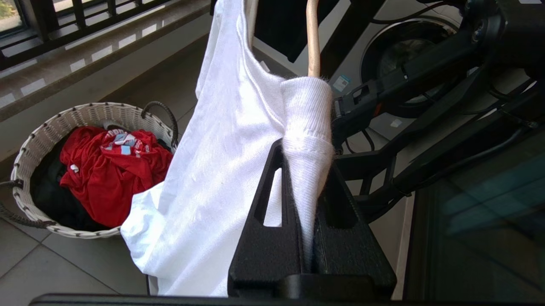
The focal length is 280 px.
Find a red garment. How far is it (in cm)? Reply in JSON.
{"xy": [120, 160], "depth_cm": 68.4}
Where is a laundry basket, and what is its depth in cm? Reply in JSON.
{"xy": [90, 114], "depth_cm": 75.9}
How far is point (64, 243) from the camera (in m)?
0.82
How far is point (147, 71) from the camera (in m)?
1.19
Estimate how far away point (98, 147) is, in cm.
69.7
